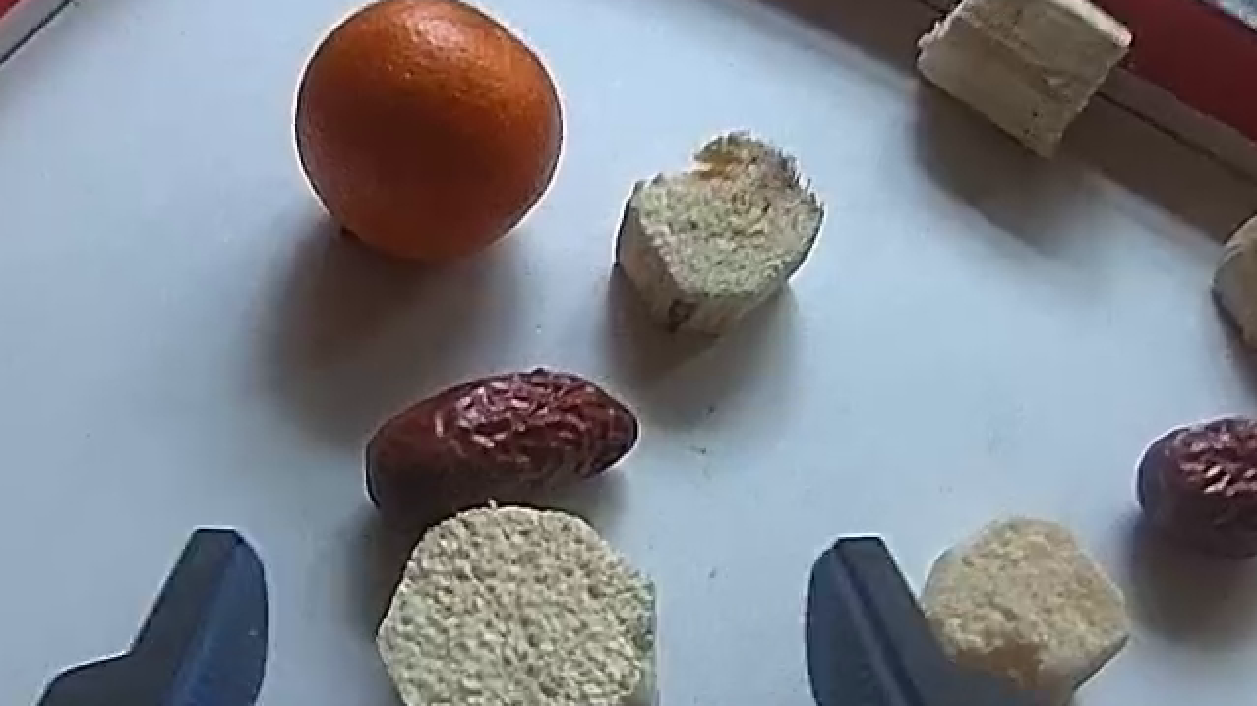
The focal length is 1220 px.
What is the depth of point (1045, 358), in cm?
16.7
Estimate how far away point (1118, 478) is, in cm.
15.6
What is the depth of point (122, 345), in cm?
15.5
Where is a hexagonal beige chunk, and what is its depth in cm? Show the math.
Position in the image: (520, 638)
Edges: (378, 644), (654, 644)
Span in the image = 654 - 378 = 276 px
Actual span ~ 2.8 cm
Depth = focal length * actual span / span in the image = 1220 * 2.8 / 276 = 12.4 cm
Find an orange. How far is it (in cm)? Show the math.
Position in the image: (421, 105)
Edges: (330, 32), (518, 220)
Span in the image = sqrt((518 - 330)**2 + (220 - 32)**2) = 266 px
Actual span ~ 3.3 cm
Depth = focal length * actual span / span in the image = 1220 * 3.3 / 266 = 15.1 cm
